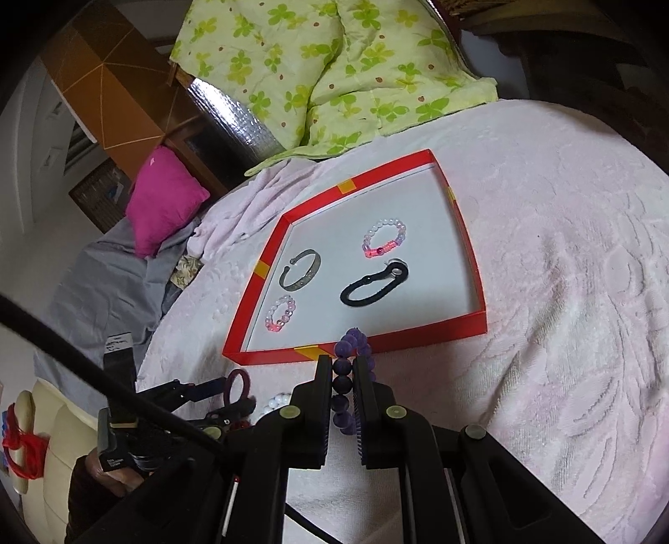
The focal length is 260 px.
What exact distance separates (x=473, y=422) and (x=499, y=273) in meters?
0.120

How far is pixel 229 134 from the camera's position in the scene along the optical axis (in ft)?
2.980

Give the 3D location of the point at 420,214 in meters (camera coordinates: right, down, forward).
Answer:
(0.091, -0.090, 0.267)

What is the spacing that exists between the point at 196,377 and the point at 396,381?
1.013ft

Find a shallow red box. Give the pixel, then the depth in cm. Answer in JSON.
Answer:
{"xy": [438, 327], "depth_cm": 16.0}

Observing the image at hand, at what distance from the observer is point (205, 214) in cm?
77.5

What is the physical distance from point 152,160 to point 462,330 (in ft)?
3.675

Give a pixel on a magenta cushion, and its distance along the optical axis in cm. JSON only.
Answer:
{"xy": [165, 200], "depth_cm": 72.7}

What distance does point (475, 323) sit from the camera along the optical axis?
15.1cm

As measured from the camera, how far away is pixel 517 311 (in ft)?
0.509

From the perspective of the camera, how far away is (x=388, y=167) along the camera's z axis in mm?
330

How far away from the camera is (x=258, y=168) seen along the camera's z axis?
743 mm

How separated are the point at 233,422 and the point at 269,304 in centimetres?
15.6

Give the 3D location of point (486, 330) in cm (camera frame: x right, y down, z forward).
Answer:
(10.4, 2.4, 15.8)

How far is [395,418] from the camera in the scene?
0.074 meters

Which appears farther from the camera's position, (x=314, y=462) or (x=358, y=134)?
(x=358, y=134)

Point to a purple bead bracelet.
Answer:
[348,371]

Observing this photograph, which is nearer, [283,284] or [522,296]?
[522,296]

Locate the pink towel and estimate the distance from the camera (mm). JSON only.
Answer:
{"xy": [542, 292], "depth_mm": 150}

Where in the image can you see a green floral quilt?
(326, 70)

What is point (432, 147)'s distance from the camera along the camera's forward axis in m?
0.367
